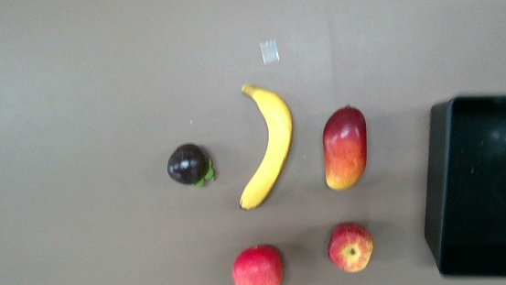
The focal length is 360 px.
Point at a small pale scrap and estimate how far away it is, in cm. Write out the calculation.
Pixel: (269, 51)
Edges: (267, 40), (272, 63)
Size in the image = √((272 - 267)² + (63 - 40)²) = 24 px
Actual size ≈ 3.4 cm
Distance = focal length × actual size / size in the image = 360 × 3.4 / 24 = 51.0 cm
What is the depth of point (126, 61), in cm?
54.5
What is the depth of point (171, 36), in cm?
53.5
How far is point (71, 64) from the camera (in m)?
0.552
